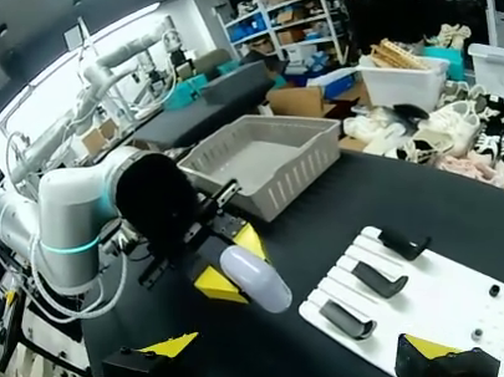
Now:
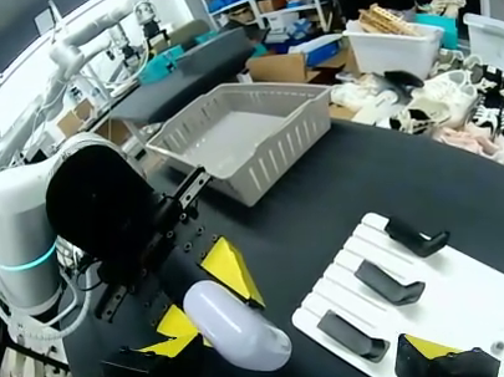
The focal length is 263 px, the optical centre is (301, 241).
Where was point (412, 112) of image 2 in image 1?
[417, 143]
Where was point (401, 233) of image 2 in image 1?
[393, 242]
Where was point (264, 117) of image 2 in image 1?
[282, 147]
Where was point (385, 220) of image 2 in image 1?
[379, 231]
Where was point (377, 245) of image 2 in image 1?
[372, 251]
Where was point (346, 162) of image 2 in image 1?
[351, 186]
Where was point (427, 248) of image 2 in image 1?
[414, 253]
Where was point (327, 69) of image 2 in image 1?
[343, 101]
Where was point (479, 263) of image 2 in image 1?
[461, 265]
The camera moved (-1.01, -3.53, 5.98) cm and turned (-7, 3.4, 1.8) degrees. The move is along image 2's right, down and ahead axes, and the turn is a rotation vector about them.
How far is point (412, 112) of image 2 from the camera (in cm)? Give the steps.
In image 1: (417, 143)
Lens distortion: too large to triangulate
Depth ≈ 63.0 cm
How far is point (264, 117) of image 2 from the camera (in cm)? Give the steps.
In image 1: (282, 147)
Lens distortion: too large to triangulate
Depth ≈ 53.6 cm
